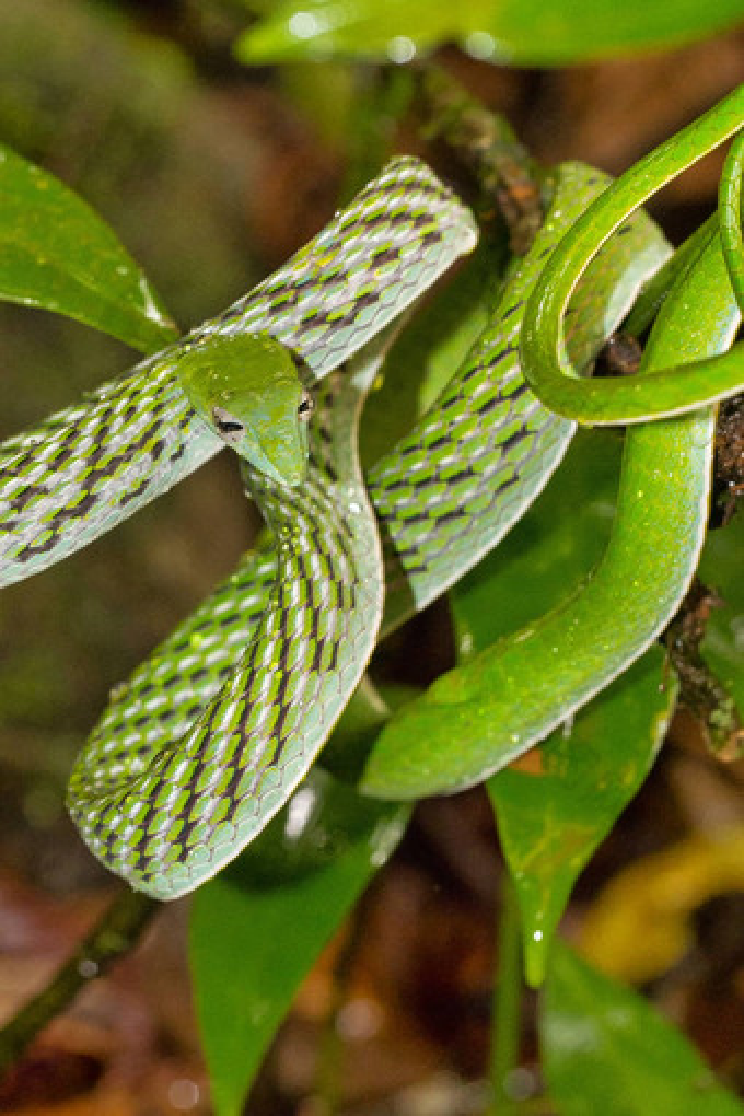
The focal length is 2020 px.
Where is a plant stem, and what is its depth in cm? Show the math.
Pixel: (486, 154)
Edges: (427, 66), (537, 230)
Span in pixels = sqrt((537 - 427)^2 + (230 - 66)^2) = 197 px
Real span ≈ 3.3 cm
Distance = focal length * real span / span in pixels = 2020 * 3.3 / 197 = 33.8 cm
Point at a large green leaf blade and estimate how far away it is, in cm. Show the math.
Pixel: (576, 797)
Edges: (528, 981), (655, 648)
Span in pixels = sqrt((655 - 528)^2 + (981 - 648)^2) = 356 px
Real span ≈ 5.2 cm
Distance = focal length * real span / span in pixels = 2020 * 5.2 / 356 = 29.5 cm
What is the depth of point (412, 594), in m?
0.309
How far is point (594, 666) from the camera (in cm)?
28.5
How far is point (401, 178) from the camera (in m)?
0.295
